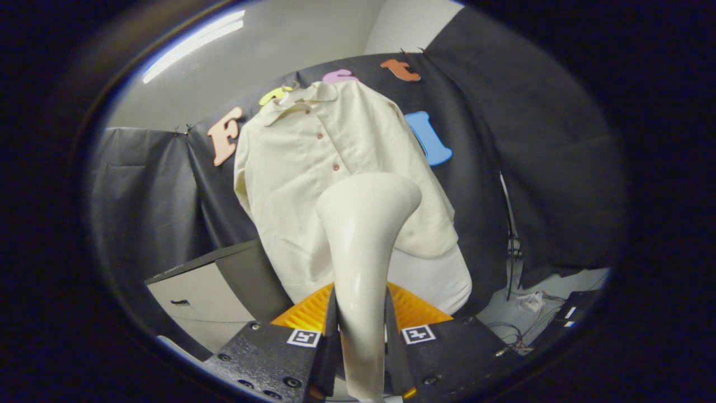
> What's the z-distance of the cream woven button-up shirt seen at (301, 168) from the camera (m)? Tell me briefly.
Close to 0.370 meters.
> Please tell me the depth of the glossy cream steamer seen at (363, 245) as seen from the camera. Use m. Answer in a sentence.
Its depth is about 0.115 meters.
> how far away is the glossy cream steamer seen at (363, 245) from the pale padded board seen at (442, 279)
Use m. Tell me briefly.
roughly 0.310 meters
> what is distance of the point at (406, 112) to the camera
Use m. Tell me briefly.
Looks like 0.770 meters.
